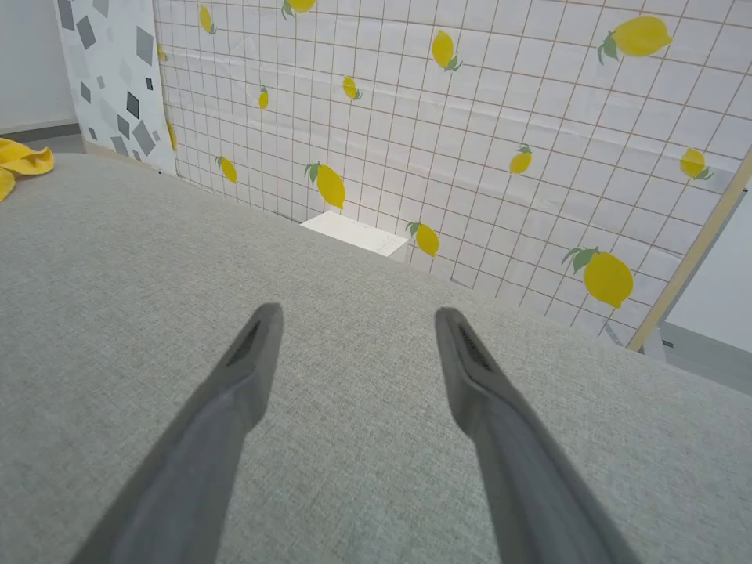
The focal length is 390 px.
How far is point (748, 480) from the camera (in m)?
0.168
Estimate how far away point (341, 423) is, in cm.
16.7
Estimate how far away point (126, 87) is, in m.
1.124
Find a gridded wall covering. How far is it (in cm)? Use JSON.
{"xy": [523, 130], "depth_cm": 63.9}
